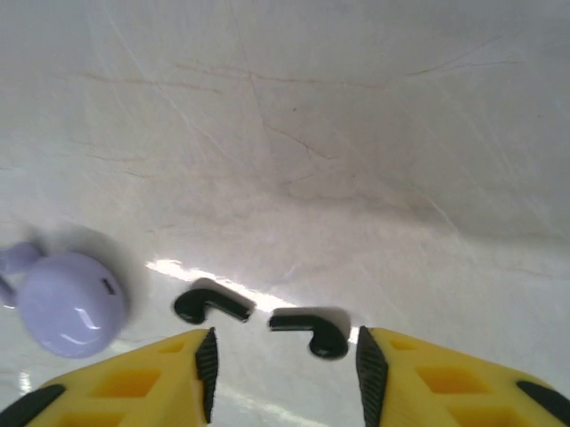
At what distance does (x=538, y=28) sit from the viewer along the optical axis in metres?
0.099

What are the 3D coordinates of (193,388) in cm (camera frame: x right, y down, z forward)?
(-1.8, 3.6, 7.3)

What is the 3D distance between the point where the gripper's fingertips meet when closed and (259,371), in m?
0.072

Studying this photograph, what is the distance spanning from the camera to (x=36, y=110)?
148 mm

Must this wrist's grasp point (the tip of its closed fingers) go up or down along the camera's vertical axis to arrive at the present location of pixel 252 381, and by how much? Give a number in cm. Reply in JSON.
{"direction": "down", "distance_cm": 4.0}

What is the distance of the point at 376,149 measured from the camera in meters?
0.119

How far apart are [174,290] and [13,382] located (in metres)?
0.132

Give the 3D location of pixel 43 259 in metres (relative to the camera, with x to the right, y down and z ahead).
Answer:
(-0.103, 0.019, 0.151)

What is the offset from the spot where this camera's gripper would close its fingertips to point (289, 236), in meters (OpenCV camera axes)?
(0.002, -0.027, 0.042)

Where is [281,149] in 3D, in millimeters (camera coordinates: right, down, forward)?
(0, -23, 126)

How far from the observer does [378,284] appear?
0.429 ft

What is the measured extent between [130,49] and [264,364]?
5.48 inches

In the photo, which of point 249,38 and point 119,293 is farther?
point 119,293

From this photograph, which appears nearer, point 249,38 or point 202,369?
point 202,369

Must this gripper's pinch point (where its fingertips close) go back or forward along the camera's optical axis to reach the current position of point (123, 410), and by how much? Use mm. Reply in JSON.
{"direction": "back", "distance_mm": 36}

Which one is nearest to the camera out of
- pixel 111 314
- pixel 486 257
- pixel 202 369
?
pixel 202 369

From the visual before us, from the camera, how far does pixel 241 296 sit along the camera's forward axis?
0.482 feet

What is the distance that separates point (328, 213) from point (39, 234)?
138mm

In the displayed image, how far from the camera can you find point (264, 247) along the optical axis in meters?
0.138

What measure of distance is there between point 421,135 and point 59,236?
162 millimetres

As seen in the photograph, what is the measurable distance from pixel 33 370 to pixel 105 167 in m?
0.133

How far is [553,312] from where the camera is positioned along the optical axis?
0.118m

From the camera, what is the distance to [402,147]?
116 mm

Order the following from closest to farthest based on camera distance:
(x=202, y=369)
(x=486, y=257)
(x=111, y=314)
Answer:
(x=202, y=369) → (x=486, y=257) → (x=111, y=314)

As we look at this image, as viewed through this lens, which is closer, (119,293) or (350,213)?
(350,213)

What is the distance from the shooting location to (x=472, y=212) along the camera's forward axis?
0.382 ft

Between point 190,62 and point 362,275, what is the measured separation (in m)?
0.101
